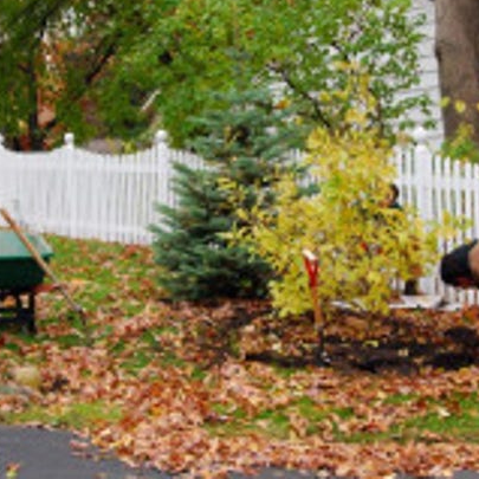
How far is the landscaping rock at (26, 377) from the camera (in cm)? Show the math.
Endpoints: (10, 374), (41, 374)
Actual size ≈ 23.6 cm
Apparent size = 41 - 10 = 31 px
Focal length ≈ 1280 px
Distance = focal length · actual size / apparent size = 1280 · 23.6 / 31 = 974.5 cm
